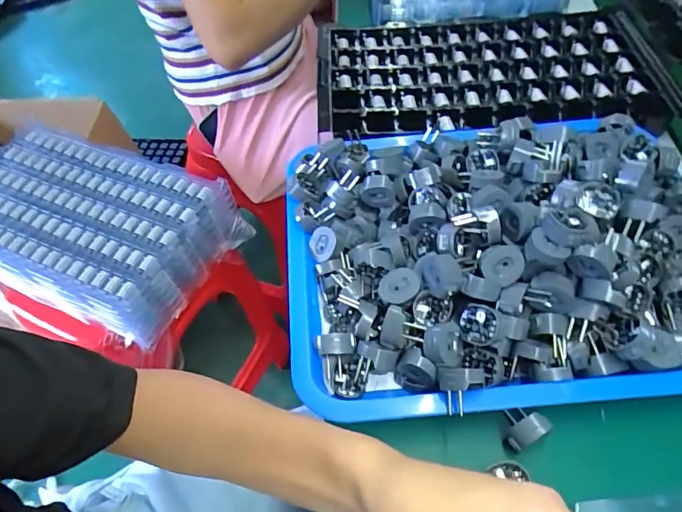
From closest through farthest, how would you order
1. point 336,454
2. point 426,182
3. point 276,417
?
point 336,454
point 276,417
point 426,182

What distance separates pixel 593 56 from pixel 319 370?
448 mm

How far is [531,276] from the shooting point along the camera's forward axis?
324 millimetres

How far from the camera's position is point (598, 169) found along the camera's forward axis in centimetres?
35.6

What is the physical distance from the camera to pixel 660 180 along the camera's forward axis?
389mm

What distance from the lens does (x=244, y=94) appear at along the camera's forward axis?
806 millimetres

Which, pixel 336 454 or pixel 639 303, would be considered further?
pixel 639 303

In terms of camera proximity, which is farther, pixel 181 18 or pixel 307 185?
pixel 181 18

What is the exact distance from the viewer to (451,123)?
19.25 inches

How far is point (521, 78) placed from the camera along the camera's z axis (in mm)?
515

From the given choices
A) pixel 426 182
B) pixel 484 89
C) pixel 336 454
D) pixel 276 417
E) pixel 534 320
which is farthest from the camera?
pixel 484 89

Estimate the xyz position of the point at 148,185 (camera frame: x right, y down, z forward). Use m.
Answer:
(-0.276, -0.101, 0.687)

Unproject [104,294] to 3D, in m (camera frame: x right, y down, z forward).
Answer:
(-0.291, 0.048, 0.583)

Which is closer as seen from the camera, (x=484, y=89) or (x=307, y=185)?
(x=307, y=185)

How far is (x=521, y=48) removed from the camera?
0.54 metres

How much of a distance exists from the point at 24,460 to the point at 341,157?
30.7cm

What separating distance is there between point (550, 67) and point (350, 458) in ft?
1.53

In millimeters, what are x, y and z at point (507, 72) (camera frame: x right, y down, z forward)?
(178, -196, 526)

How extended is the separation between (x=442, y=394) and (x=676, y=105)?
0.37m

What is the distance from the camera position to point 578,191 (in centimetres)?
34.6

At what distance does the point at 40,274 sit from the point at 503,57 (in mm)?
616

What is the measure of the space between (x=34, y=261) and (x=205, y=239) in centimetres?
21.7

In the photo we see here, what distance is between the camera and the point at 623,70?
0.50 meters
